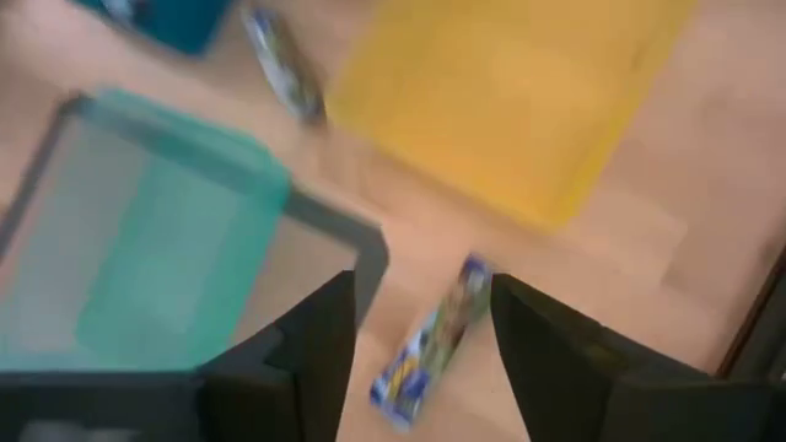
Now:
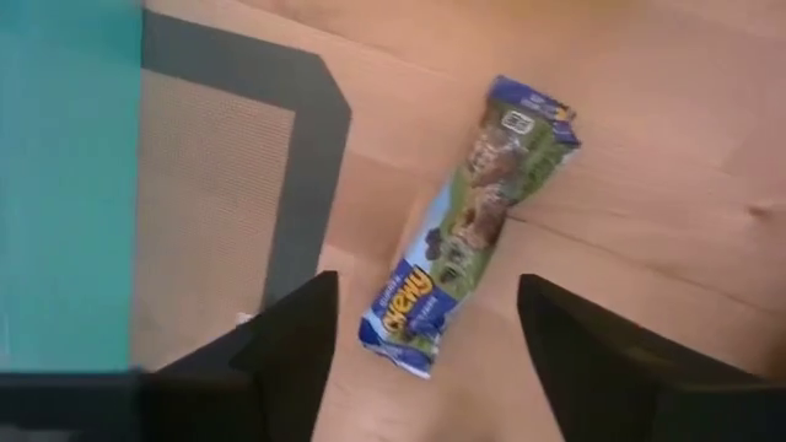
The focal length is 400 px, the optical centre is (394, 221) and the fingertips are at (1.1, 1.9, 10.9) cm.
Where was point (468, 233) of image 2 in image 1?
[443, 337]
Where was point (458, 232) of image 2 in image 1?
[438, 335]
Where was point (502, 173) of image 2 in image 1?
[465, 306]
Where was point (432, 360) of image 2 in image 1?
[413, 418]
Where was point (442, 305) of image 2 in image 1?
[423, 378]
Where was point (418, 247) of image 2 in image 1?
[415, 340]
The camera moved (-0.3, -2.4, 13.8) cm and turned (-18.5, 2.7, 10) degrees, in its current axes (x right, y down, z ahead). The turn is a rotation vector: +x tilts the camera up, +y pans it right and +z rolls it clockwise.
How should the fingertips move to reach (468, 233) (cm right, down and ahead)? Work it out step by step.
Match in image 1: (443, 337)
Lens distortion: small
Corrected for the turn = (443, 337) rotated by (18.5, -2.7, -10) degrees = (430, 197)
Parallax in x = 430 - 468 = -38 px
Pixels from centre = 430 - 394 = 36 px
Depth = (focal length * move right - pixels from centre * move ahead) / parallax = (400 * (-0.3) - 36 * 13.8) / (-38) = (-120 - 496.8) / (-38) = -616.8 / (-38) = 16.2 cm
Right of the camera = (x - centre x) * depth / focal length = (468 - 394) * 16.2 / 400 = 3.0 cm
Down from the camera = (y - centre y) * depth / focal length = (233 - 221) * 16.2 / 400 = 0.5 cm
From the fingertips = (right, down, depth) - fingertips = (3.0, 0.5, 16.2) - (1.1, 1.9, 10.9) = (1.9, -1.4, 5.3) cm
If I closed now, would that point be between the fingertips? no
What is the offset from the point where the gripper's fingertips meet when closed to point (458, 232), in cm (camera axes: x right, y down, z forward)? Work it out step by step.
Match in image 1: (438, 335)
Lens distortion: small
Corrected for the turn = (438, 335) rotated by (18.5, -2.7, -10) degrees = (425, 196)
Parallax in y = 196 - 232 = -36 px
Pixels from centre = 196 - 221 = -25 px
Depth = (focal length * move down - pixels from centre * move ahead) / parallax = (400 * (-2.4) - (-25) * 13.8) / (-36) = (-960 - (-345)) / (-36) = -615 / (-36) = 17.1 cm
Right of the camera = (x - centre x) * depth / focal length = (458 - 394) * 17.1 / 400 = 2.7 cm
Down from the camera = (y - centre y) * depth / focal length = (232 - 221) * 17.1 / 400 = 0.5 cm
From the fingertips = (right, down, depth) - fingertips = (2.7, 0.5, 17.1) - (1.1, 1.9, 10.9) = (1.6, -1.4, 6.2) cm
If I closed now, would that point be between the fingertips? no
